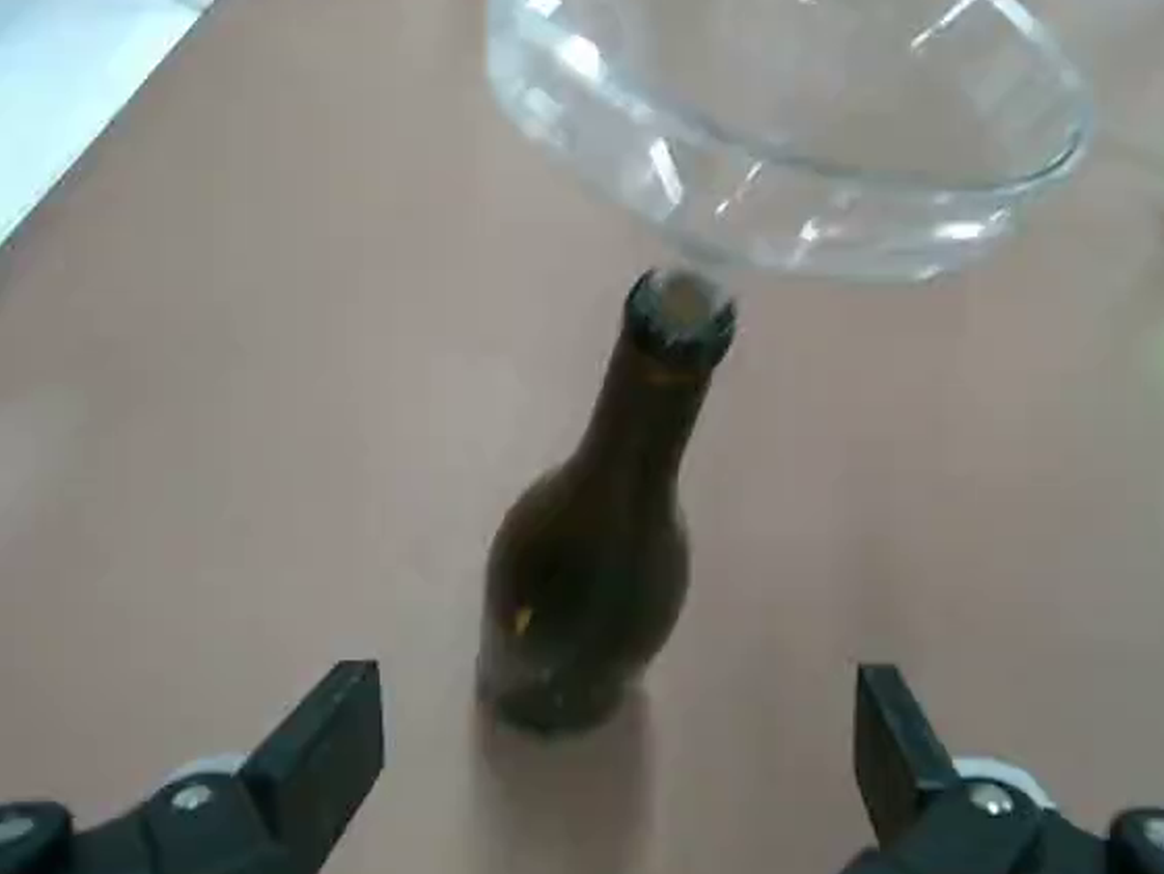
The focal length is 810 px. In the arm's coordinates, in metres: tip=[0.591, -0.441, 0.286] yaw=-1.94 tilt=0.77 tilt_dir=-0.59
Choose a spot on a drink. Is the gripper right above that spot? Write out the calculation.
Drink: at (590, 549)
Where the gripper would land: (531, 858)
Error right in the picture ~ 0.001 m
Error up in the picture ~ 0.079 m
Picture right, in the arm's axes = (cos(yaw), sin(yaw)) = (cos(-1.94), sin(-1.94)) = (-0.361, -0.933)
Picture up, in the arm's axes = (-sin(yaw), cos(yaw)) = (0.933, -0.361)
Move = error right * picture right + error up * picture up = 0.001 * (-0.361, -0.933) + 0.079 * (0.933, -0.361) = (0.073, -0.029) m
Target = tip + move = (0.591, -0.441) + (0.073, -0.029) = (0.664, -0.470) m
Length of the move = sqrt(0.073**2 + (-0.029)**2) = 0.079 m
Lined up (within 0.02 m)? 0.079 >= 0.02, so no
